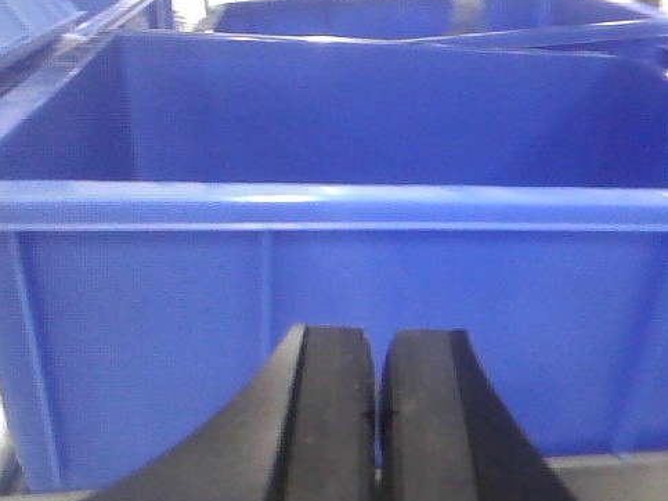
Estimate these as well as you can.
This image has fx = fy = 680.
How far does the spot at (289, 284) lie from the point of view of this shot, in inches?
approx. 12.3 in

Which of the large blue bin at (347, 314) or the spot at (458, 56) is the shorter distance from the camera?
the large blue bin at (347, 314)

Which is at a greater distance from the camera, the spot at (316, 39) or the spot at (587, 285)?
the spot at (316, 39)

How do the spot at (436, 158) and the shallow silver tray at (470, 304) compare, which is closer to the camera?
I'd need a view that shows the shallow silver tray, and this one doesn't.

